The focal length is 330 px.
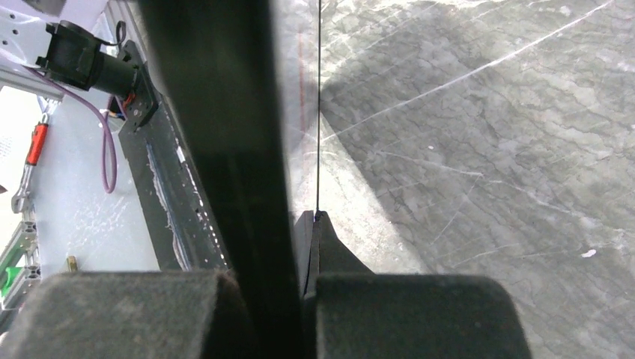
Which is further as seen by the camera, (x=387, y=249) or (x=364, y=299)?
(x=387, y=249)

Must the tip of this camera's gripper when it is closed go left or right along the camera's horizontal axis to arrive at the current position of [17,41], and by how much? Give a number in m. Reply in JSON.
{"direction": "left", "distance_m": 0.392}

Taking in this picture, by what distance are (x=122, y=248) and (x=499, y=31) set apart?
583mm

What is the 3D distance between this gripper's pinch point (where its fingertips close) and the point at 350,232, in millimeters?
162

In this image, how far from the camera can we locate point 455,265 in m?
0.251

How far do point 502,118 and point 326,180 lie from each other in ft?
0.541

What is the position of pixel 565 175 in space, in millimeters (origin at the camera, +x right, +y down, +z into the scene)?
(168, -2, 222)

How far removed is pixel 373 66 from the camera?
0.322 metres

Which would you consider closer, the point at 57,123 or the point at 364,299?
the point at 364,299

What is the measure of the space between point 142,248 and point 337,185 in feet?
1.135

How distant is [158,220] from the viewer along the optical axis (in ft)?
1.555

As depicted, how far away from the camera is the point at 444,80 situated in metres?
0.280

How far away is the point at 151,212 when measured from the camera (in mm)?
487

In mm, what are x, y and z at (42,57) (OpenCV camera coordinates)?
(-388, -167, 444)

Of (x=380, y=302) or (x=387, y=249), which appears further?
(x=387, y=249)

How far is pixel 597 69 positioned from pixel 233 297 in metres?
0.285

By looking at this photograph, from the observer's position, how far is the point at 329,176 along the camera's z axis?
0.329 meters

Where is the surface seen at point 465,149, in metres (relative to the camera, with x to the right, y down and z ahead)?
(0.115, -0.023, 0.261)

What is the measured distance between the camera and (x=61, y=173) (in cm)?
71.8

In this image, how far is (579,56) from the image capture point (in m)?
0.229

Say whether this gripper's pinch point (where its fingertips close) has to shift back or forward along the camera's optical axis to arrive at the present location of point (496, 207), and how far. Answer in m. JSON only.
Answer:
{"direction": "forward", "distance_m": 0.093}

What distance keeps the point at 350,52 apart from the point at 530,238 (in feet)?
0.779

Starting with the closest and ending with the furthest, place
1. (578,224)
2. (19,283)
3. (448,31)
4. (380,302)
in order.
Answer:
(380,302)
(578,224)
(448,31)
(19,283)

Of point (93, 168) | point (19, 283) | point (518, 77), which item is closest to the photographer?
point (518, 77)

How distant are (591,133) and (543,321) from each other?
13.1cm

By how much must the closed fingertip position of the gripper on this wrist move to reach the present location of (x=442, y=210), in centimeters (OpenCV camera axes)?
(10.2, 0.8, 11.4)

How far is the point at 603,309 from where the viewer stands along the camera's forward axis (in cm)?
20.1
